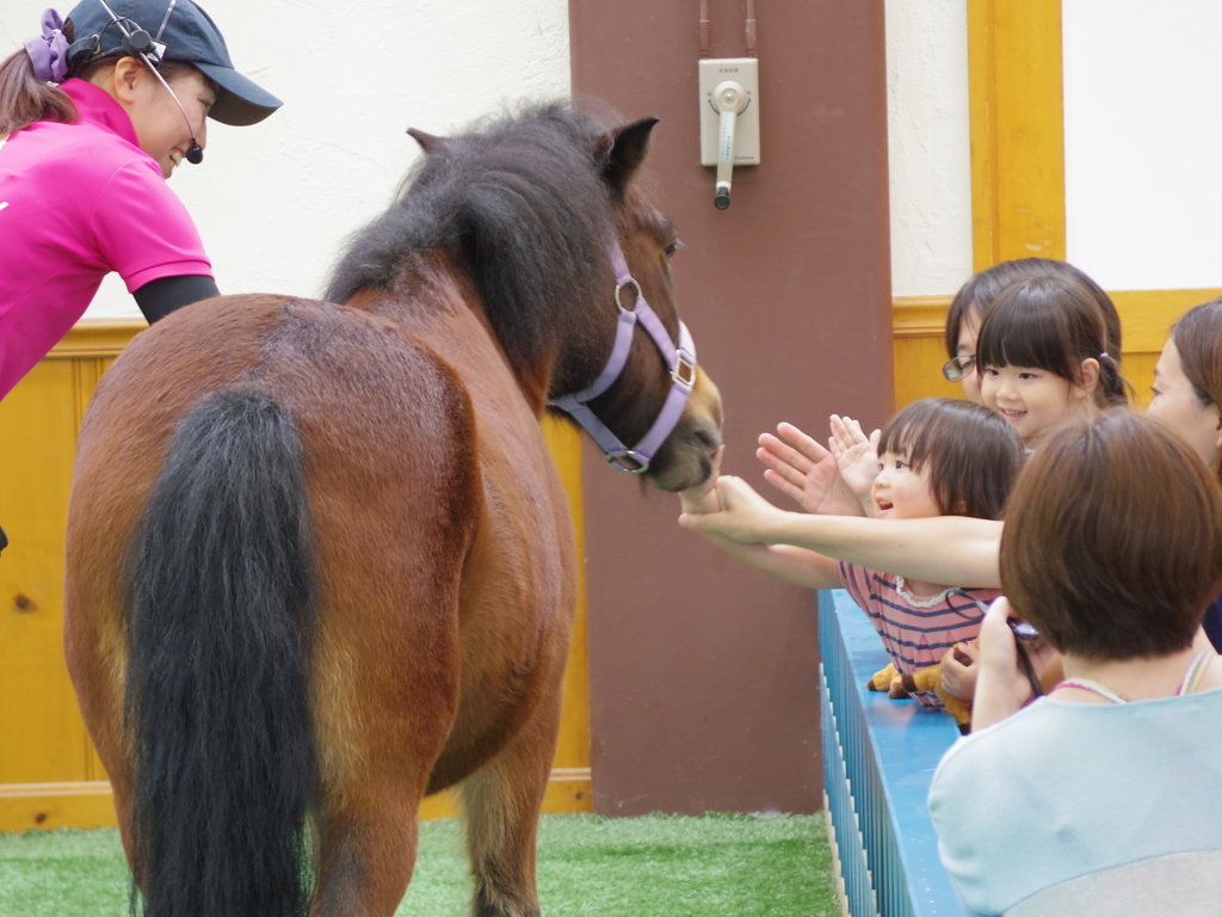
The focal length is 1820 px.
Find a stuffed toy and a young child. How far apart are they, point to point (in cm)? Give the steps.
Stuffed toy: pixel (925, 683), depth ≈ 242.2 cm
Young child: pixel (902, 487), depth ≈ 250.2 cm
Difference across the image ≈ 26.1 cm
Depth difference = 250.2 − 242.2 = 8.0 cm
Distance = √(difference across the image² + depth difference²) = √(26.1² + 8.0²) = 27.3 cm
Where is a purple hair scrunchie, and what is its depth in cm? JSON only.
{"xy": [49, 50], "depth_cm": 236.8}
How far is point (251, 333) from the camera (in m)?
1.939
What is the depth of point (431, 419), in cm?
197.2
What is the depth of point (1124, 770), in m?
1.655
